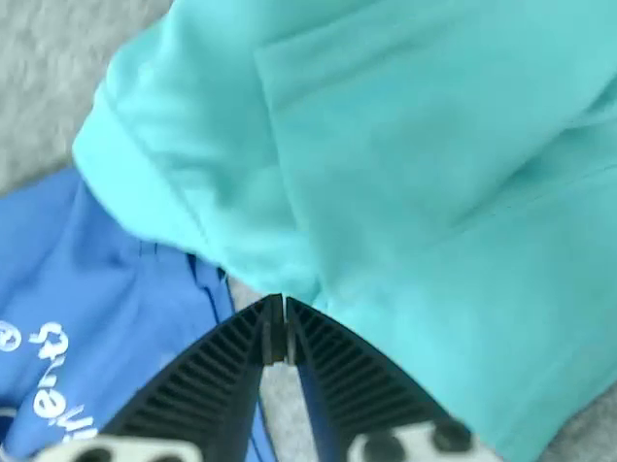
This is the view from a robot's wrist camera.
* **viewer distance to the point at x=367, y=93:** 16 cm
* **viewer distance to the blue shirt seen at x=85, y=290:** 17 cm
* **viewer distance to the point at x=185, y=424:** 8 cm
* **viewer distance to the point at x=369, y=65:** 15 cm
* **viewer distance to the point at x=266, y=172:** 16 cm
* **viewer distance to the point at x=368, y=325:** 18 cm
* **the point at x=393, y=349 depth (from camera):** 18 cm
